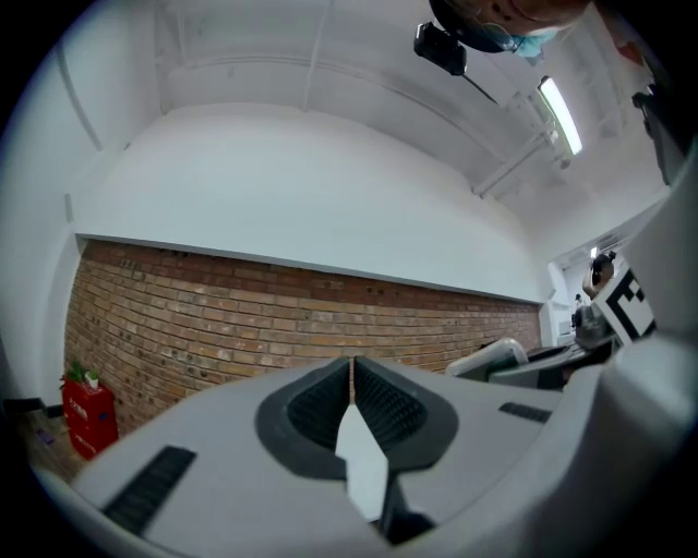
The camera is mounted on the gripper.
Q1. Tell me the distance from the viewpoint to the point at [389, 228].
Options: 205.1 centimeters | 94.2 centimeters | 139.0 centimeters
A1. 94.2 centimeters

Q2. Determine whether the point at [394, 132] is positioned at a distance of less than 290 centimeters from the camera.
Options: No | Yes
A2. Yes

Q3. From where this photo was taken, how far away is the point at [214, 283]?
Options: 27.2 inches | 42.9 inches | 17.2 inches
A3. 27.2 inches

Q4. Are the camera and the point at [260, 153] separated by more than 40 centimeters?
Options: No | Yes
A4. Yes

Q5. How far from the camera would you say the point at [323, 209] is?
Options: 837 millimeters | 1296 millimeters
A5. 837 millimeters

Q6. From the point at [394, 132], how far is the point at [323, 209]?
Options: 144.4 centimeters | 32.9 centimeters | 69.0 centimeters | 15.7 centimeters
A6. 144.4 centimeters

